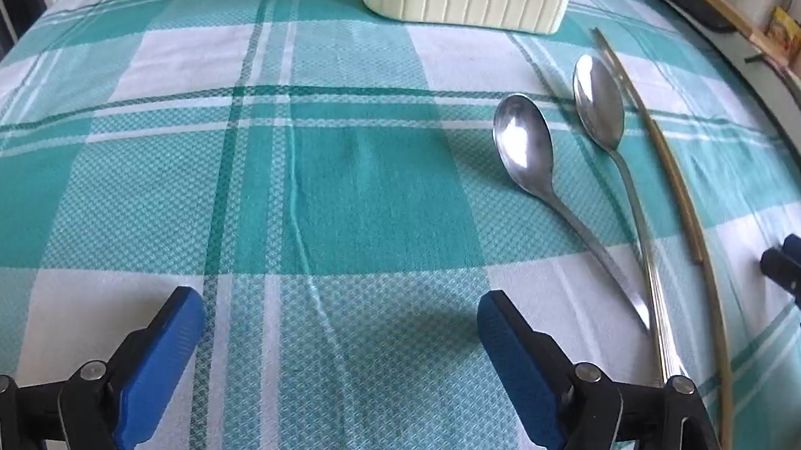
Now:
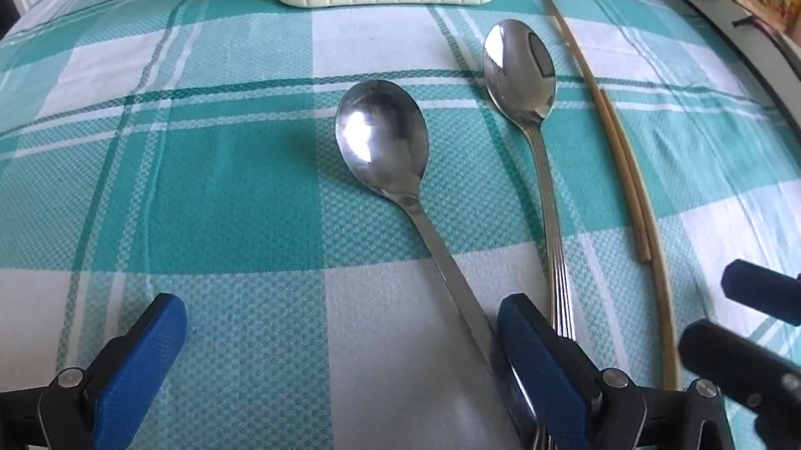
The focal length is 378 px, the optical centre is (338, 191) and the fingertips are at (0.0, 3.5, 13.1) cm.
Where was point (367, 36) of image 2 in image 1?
[466, 55]
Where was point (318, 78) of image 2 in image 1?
[436, 91]
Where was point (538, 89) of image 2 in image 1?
[616, 119]
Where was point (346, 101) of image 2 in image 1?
[501, 110]
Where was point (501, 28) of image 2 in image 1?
[588, 63]
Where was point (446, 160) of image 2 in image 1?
[557, 174]
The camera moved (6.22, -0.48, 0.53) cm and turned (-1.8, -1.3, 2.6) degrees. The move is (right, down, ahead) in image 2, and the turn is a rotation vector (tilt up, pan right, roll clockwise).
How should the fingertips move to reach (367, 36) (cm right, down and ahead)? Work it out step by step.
Same point in image 1: (466, 55)
Lens distortion: too large to triangulate
Depth by eye ~ 20.1 cm
Right of the camera ~ 1.6 cm
Down from the camera ~ -8.8 cm
Offset = (right, down, depth) - fingertips = (1.6, -8.8, 20.1) - (0.0, 3.5, 13.1) = (1.6, -12.3, 7.0) cm
Is that point where the fingertips would close? no
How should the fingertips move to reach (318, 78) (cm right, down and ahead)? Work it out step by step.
Same point in image 1: (436, 91)
Lens distortion: small
Corrected for the turn = (436, 91) rotated by (1.8, 1.3, -2.6) degrees = (441, 73)
Disparity in x = 441 - 318 = 123 px
Pixels from centre = 441 - 338 = 103 px
Depth = (focal length * move right - pixels from centre * move ahead) / disparity = (378 * 6.22 - 103 * 0.53) / 123 = (2351.16 - 54.59) / 123 = 2296.57 / 123 = 18.7 cm
Right of the camera ~ -1.1 cm
Down from the camera ~ -5.8 cm
Offset = (right, down, depth) - fingertips = (-1.1, -5.8, 18.7) - (0.0, 3.5, 13.1) = (-1.1, -9.3, 5.6) cm
Is that point where the fingertips would close? no
